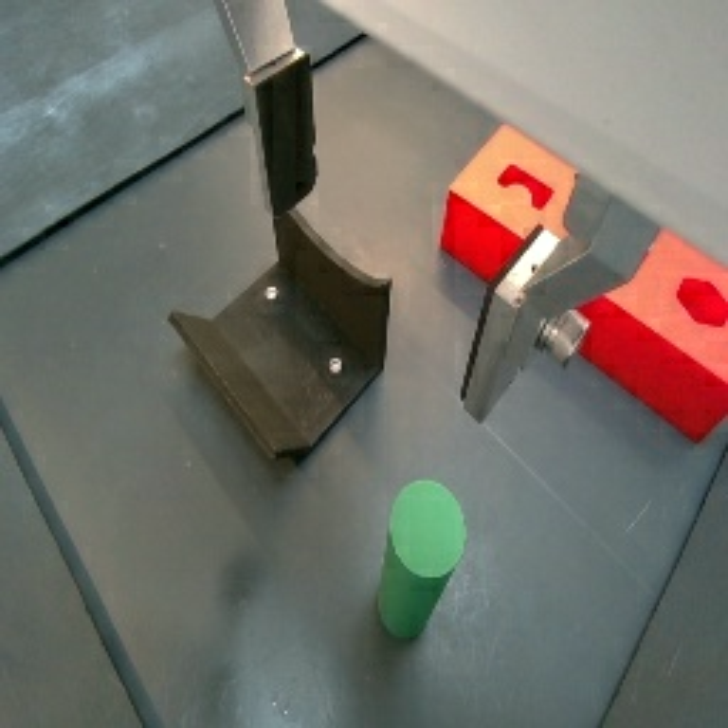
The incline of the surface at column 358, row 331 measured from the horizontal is 89 deg.
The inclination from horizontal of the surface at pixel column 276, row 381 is 1 deg.
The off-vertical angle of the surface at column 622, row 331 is 1 deg.
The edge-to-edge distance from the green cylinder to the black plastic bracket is 0.082 m.
